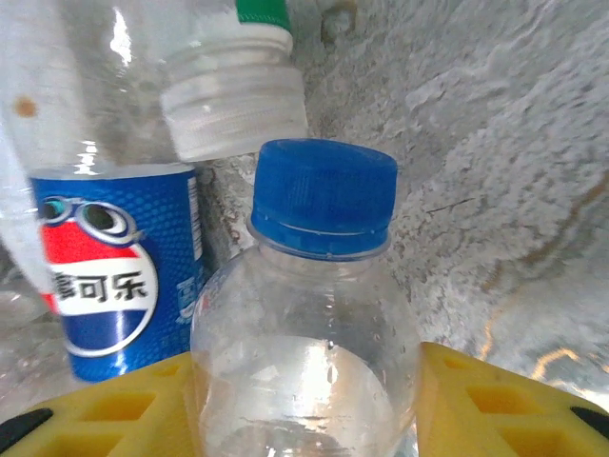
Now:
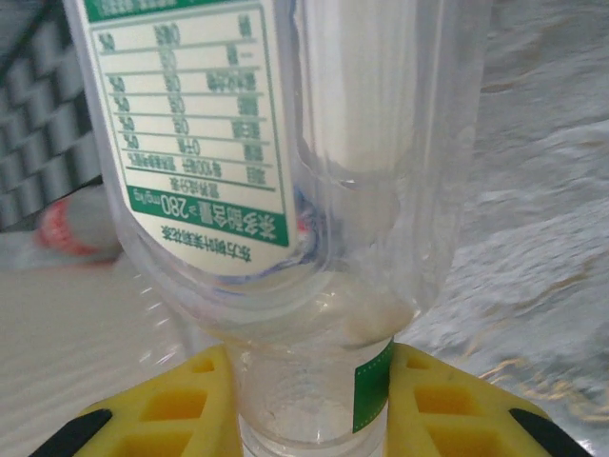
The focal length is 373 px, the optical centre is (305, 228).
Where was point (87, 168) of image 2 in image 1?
out of view
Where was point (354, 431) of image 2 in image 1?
moved
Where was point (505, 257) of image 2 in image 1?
[481, 184]
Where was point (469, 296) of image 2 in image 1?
[449, 268]
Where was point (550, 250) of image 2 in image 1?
[551, 143]
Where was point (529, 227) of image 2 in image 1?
[500, 118]
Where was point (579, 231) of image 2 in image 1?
[591, 88]
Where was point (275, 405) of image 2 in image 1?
moved
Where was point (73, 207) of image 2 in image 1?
out of view
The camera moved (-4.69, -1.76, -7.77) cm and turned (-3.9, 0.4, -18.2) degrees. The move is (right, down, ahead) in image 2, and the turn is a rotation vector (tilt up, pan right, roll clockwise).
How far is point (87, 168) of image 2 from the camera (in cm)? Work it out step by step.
Same point in image 1: out of view, so can't triangulate
Depth by eye ≈ 34.0 cm
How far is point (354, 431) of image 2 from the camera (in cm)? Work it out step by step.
Same point in image 1: it moved, so can't triangulate
Depth by eye ≈ 8.3 cm
